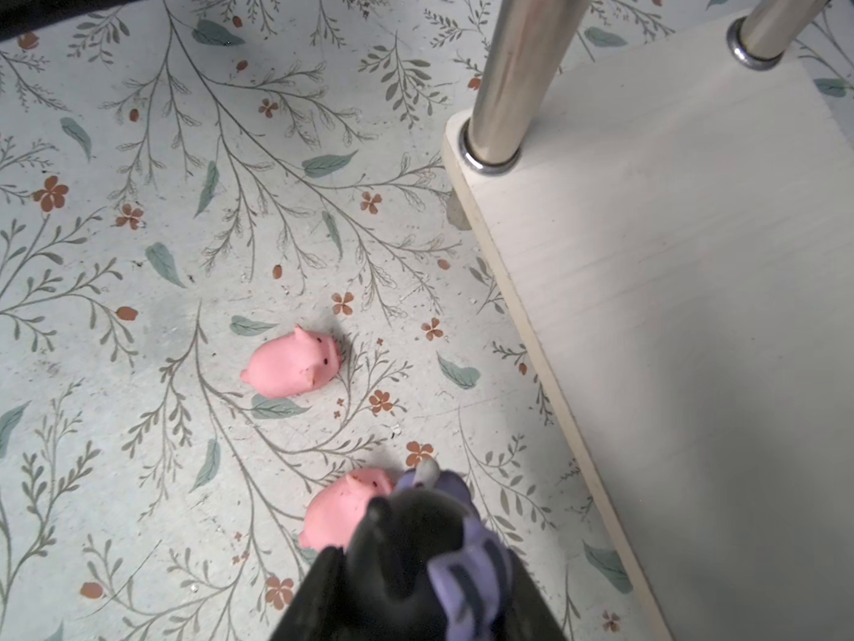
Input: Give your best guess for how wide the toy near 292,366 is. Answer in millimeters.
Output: 30
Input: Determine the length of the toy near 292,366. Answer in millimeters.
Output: 46
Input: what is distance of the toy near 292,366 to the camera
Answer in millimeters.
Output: 209
